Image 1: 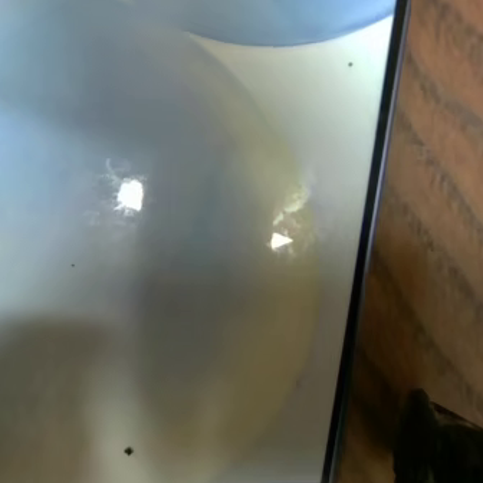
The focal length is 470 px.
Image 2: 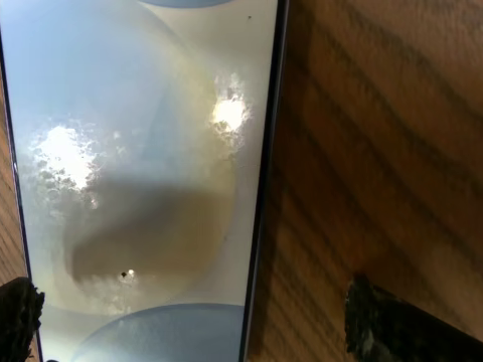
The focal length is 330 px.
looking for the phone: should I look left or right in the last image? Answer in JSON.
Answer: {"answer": "left"}
